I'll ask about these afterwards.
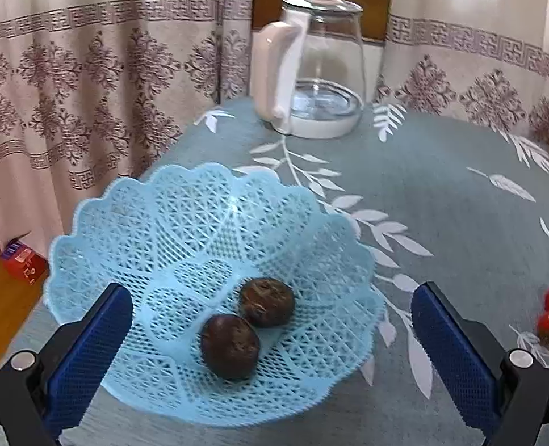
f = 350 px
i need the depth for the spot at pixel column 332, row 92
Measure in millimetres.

489 mm

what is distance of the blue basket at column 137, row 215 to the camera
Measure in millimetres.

263 mm

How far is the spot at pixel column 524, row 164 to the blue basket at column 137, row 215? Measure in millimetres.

567 mm

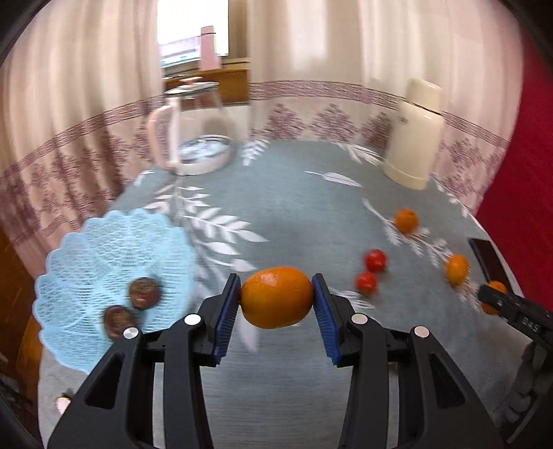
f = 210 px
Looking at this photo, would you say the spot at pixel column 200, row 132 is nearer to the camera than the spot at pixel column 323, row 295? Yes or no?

no

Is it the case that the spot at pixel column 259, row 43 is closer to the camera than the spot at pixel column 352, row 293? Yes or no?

no

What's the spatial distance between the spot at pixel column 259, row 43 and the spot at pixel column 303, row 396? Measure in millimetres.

648 mm

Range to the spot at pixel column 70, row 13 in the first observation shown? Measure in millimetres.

547 mm

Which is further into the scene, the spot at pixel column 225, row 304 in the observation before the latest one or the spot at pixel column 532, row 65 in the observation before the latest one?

the spot at pixel column 532, row 65 in the observation before the latest one

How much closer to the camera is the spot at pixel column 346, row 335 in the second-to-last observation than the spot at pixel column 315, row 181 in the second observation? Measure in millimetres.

182 mm

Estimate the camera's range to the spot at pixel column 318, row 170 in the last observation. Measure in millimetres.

423 mm

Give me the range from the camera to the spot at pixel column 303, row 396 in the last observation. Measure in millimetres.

136 mm

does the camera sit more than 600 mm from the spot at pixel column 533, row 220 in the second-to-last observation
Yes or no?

no

